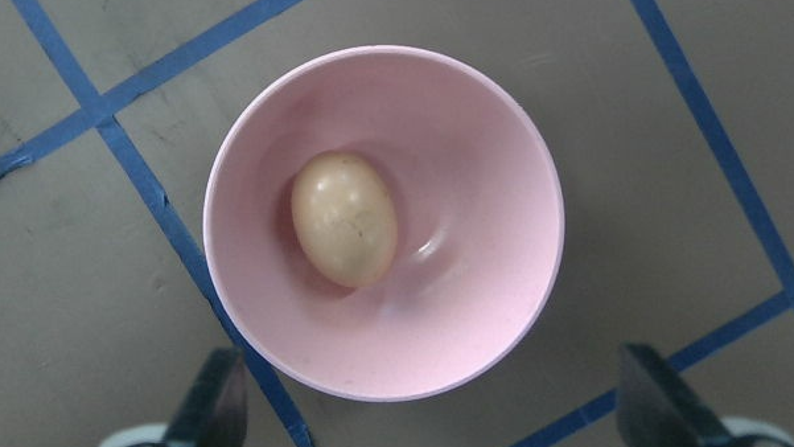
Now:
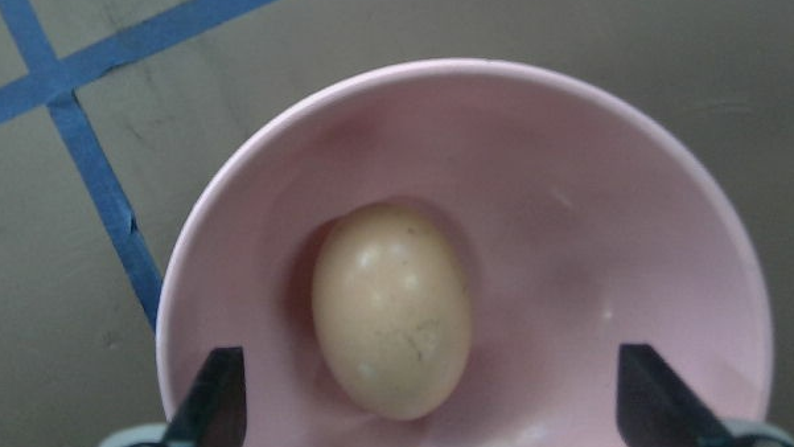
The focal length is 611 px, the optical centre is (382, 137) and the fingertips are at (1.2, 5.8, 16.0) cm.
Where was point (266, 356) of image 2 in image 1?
[270, 269]
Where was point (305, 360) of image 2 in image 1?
[297, 267]
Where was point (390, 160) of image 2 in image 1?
[329, 124]
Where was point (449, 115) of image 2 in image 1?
[362, 87]
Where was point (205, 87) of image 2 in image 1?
[203, 99]
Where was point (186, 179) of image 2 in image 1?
[198, 162]
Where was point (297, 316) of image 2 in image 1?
[286, 237]
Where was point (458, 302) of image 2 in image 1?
[383, 202]
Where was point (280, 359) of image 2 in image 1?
[280, 269]
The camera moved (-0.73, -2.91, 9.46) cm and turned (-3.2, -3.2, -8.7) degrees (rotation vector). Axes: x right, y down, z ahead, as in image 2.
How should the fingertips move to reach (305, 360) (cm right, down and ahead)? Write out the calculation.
Match in image 1: (297, 267)
Lens distortion: small
With the camera's turn undone = (297, 267) rotated by (3.2, 3.2, 8.7) degrees = (316, 220)
Disparity in y = 220 − 360 = -140 px
Pixels from centre = 220 − 137 = 83 px
Depth = (focal length × move down − pixels from centre × move ahead) / disparity = (611 × (-2.91) − 83 × 9.46) / (-140) = (-1778.01 − 785.18) / (-140) = -2563.19 / (-140) = 18.3 cm
Right of the camera = (x − centre x) × depth / focal length = (305 − 382) × 18.3 / 611 = -2.3 cm
Down from the camera = (y − centre y) × depth / focal length = (360 − 137) × 18.3 / 611 = 6.7 cm
Offset = (right, down, depth) − fingertips = (-2.3, 6.7, 18.3) − (1.2, 5.8, 16.0) = (-3.5, 0.9, 2.3) cm
If I closed now, would that point be between the fingertips? no
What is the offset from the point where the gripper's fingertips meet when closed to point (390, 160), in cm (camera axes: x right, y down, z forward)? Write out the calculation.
Match in image 1: (329, 124)
Lens distortion: small
With the camera's turn undone = (329, 124) rotated by (3.2, 3.2, 8.7) degrees = (368, 85)
Disparity in y = 85 − 160 = -75 px
Pixels from centre = 85 − 137 = -52 px
Depth = (focal length × move down − pixels from centre × move ahead) / disparity = (611 × (-2.91) − (-52) × 9.46) / (-75) = (-1778.01 − (-491.92)) / (-75) = -1286.09 / (-75) = 17.1 cm
Right of the camera = (x − centre x) × depth / focal length = (390 − 382) × 17.1 / 611 = 0.2 cm
Down from the camera = (y − centre y) × depth / focal length = (160 − 137) × 17.1 / 611 = 0.6 cm
Offset = (right, down, depth) − fingertips = (0.2, 0.6, 17.1) − (1.2, 5.8, 16.0) = (-1.0, -5.2, 1.1) cm
If I closed now, would that point be between the fingertips? no
